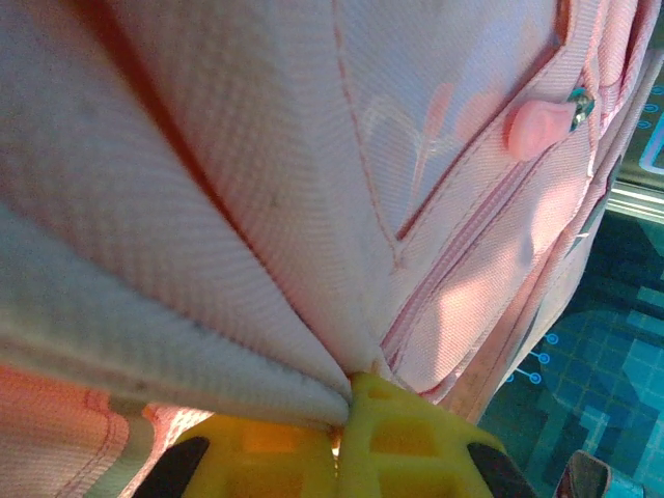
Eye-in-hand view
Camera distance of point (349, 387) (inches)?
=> 3.2
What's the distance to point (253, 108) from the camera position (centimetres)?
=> 5.2
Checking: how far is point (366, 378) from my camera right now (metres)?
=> 0.086
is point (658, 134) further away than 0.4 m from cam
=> yes
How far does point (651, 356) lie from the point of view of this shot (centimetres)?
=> 63.1
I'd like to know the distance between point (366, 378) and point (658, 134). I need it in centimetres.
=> 65.7
